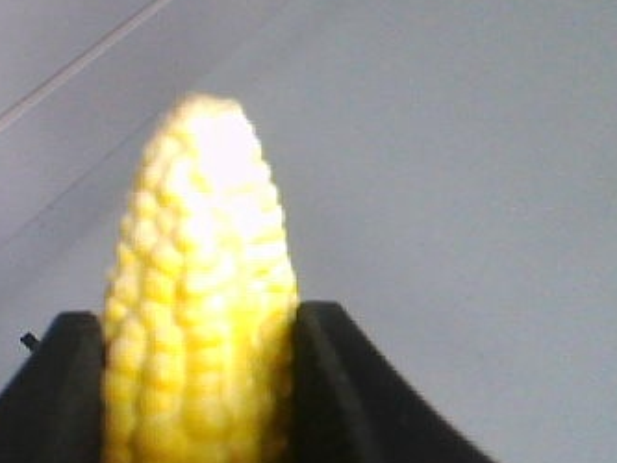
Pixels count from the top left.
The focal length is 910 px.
The spot at (2,89) appears at a camera distance of 2.8 ft.
The spot at (341,171) has a depth from the camera of 5.1 ft.
The spot at (317,306) is at a depth of 0.4 ft.
Going straight from the spot at (341,171) to the spot at (410,276) covers 0.7 ft.
The direct distance between the spot at (597,369) and the spot at (317,306) works out to 5.0 ft.
